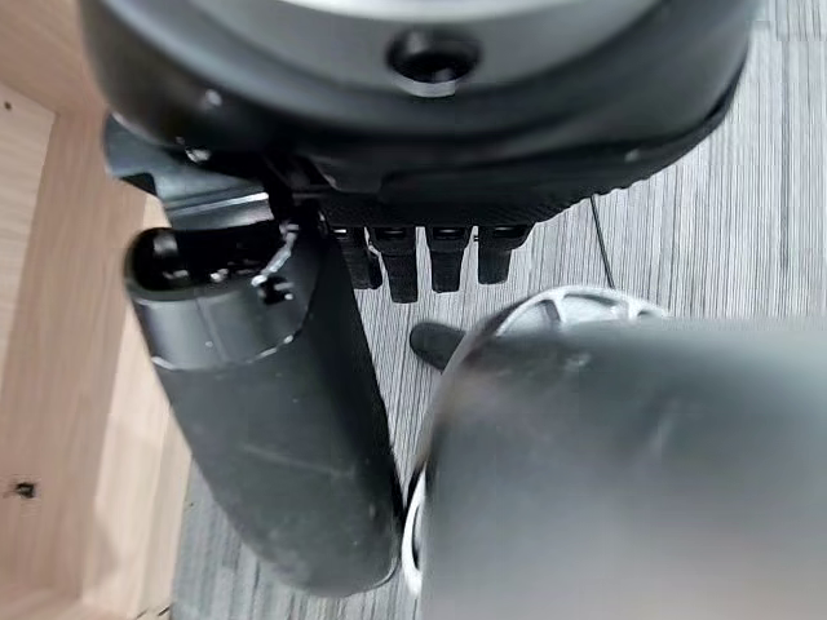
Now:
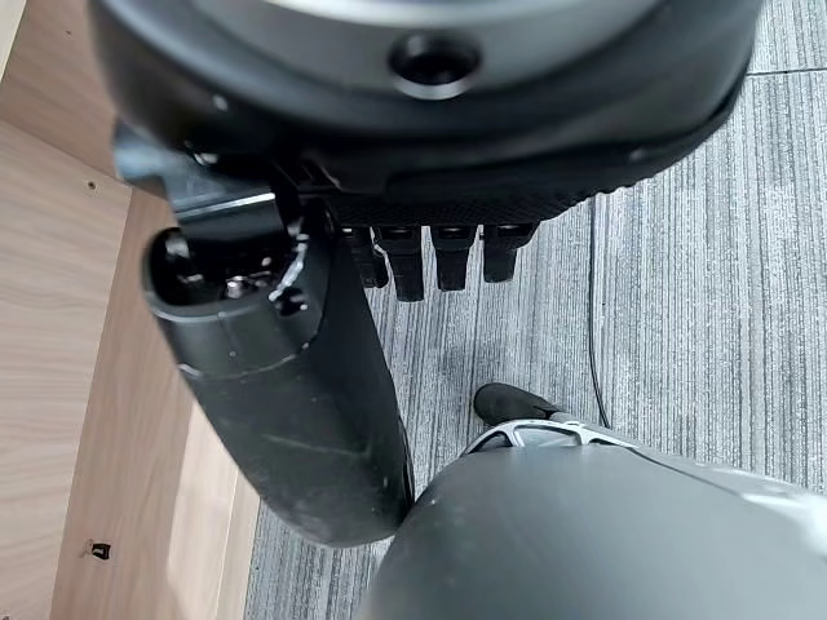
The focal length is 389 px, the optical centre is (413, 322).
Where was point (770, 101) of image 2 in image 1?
hidden
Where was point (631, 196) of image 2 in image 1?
hidden
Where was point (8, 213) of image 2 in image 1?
out of view
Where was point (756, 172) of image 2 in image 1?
hidden
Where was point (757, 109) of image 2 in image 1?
hidden
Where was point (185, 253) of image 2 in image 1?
on the gripper
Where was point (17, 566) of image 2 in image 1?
out of view
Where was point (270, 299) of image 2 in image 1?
moved
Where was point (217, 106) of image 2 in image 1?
on the gripper
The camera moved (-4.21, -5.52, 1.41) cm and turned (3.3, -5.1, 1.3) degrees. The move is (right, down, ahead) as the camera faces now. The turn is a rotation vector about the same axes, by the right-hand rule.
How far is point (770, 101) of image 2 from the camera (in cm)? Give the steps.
Match in image 1: hidden, so can't triangulate
Estimated depth ≈ 53.8 cm
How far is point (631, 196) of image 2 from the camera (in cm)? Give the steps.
Match in image 1: hidden, so can't triangulate
Estimated depth ≈ 56.4 cm
